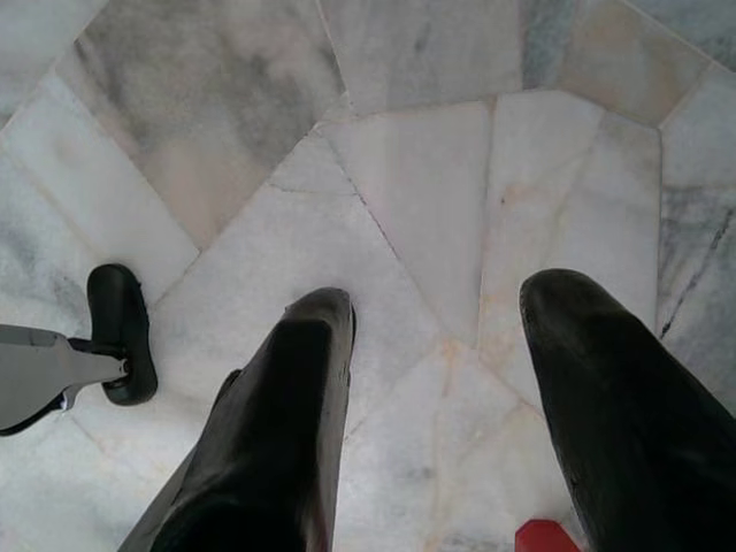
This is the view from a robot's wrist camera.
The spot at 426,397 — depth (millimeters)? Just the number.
636
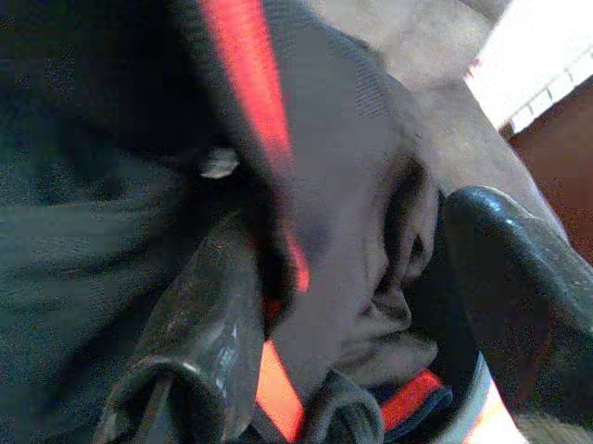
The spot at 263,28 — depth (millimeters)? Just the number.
63
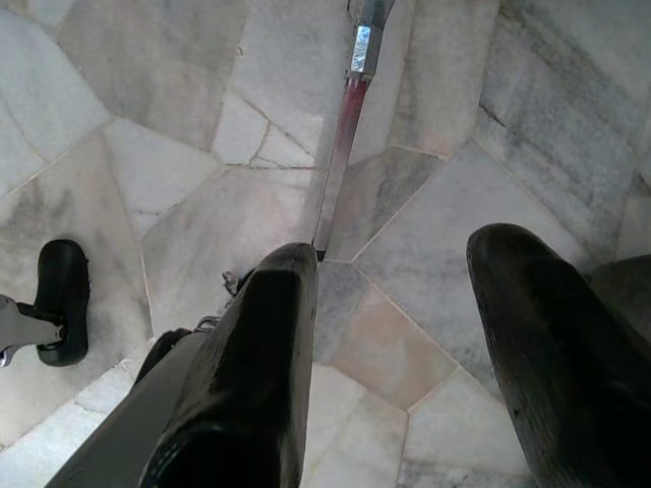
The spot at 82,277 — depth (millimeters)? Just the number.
613
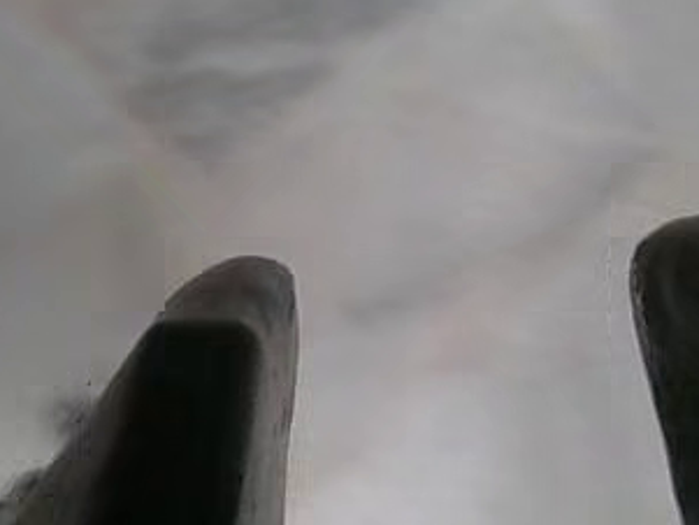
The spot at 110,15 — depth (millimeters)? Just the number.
621
